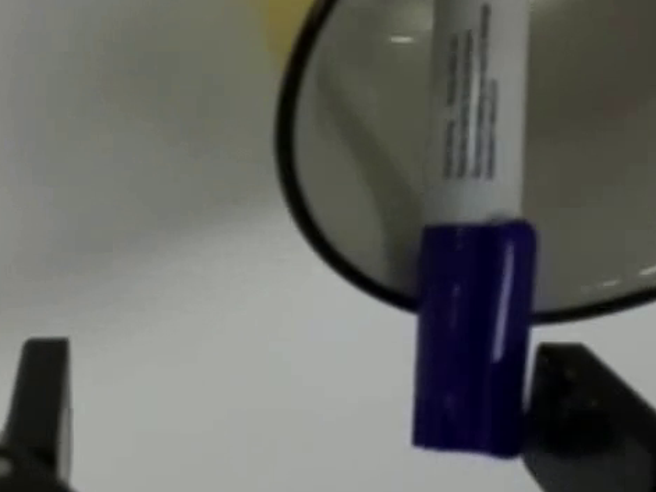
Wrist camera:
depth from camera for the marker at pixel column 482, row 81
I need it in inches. Approximately 7.1 inches
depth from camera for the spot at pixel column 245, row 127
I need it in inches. Approximately 10.5 inches
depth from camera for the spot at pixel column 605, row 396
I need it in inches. Approximately 6.0 inches
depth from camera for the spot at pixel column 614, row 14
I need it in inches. Approximately 8.6 inches
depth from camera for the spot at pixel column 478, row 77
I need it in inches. Approximately 7.2 inches
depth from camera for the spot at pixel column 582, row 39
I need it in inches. Approximately 8.8 inches
